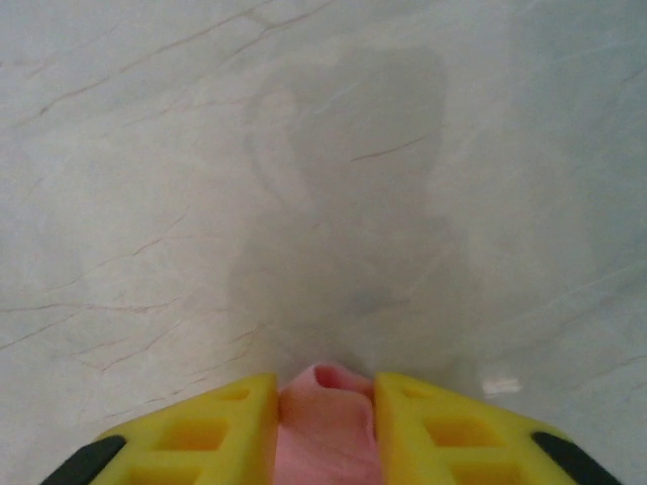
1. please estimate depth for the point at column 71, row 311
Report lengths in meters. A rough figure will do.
roughly 0.10 m
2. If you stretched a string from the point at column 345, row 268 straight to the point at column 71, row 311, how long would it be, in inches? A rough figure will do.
roughly 3 in
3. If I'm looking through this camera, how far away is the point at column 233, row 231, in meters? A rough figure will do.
roughly 0.09 m
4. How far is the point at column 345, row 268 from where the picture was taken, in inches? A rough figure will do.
roughly 3 in
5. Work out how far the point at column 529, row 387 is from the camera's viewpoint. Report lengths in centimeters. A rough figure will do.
roughly 9 cm
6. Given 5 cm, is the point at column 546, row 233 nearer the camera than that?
no
